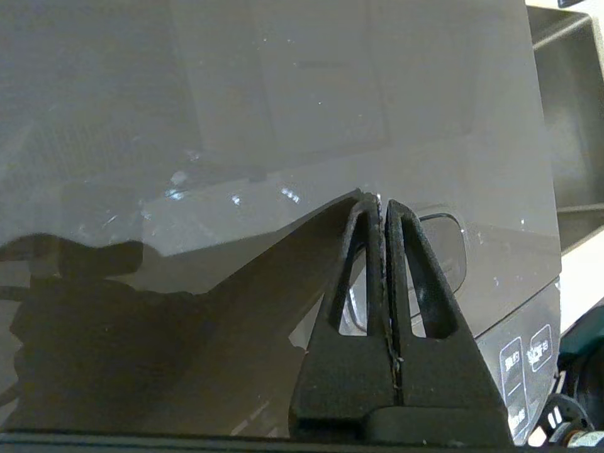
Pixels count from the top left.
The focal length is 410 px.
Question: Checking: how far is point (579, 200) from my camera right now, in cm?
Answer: roughly 71.3 centimetres

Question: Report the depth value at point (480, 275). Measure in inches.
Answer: roughly 6.8 inches

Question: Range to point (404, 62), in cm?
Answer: roughly 15.5 centimetres

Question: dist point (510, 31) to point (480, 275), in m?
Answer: roughly 0.120 metres

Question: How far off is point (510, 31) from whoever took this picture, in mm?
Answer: roughly 192 millimetres

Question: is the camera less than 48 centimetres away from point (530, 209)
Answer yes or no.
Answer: yes

